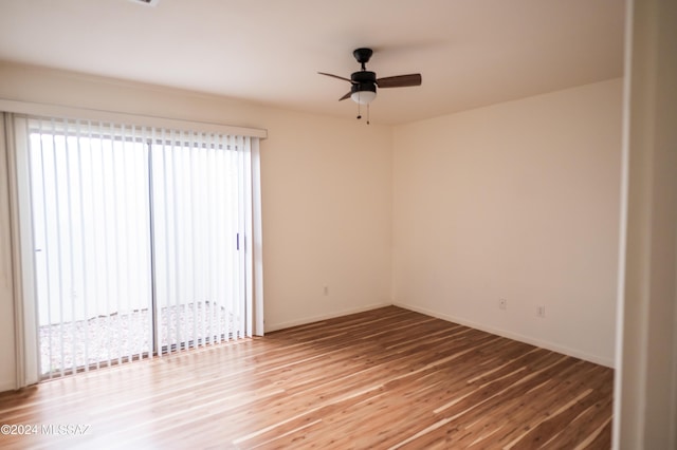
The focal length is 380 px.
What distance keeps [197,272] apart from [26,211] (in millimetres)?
1484

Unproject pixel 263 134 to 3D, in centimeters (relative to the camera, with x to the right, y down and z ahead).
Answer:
(-83, -101, 419)

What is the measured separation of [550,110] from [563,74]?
1.95 feet

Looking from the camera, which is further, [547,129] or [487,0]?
[547,129]

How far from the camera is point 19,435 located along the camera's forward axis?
242 centimetres

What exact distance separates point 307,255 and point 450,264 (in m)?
1.83

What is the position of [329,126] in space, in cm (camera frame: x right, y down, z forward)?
(-12, -127, 485)

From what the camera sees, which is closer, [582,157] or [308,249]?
[582,157]

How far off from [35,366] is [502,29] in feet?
14.3

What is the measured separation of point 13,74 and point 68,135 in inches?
22.2

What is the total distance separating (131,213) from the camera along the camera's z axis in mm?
3520

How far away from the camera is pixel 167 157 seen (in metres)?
3.68

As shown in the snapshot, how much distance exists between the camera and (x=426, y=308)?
16.8ft

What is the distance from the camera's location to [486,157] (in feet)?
14.3

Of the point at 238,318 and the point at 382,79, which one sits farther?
the point at 238,318

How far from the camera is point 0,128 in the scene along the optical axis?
2918 mm

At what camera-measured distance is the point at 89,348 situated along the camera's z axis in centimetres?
336

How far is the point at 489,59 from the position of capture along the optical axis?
2893 mm

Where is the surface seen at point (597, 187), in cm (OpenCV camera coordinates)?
(239, -35, 348)

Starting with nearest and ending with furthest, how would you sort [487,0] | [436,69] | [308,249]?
[487,0], [436,69], [308,249]

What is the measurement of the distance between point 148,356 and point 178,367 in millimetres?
402

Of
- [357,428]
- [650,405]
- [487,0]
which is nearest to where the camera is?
[650,405]

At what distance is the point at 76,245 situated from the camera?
10.6 feet
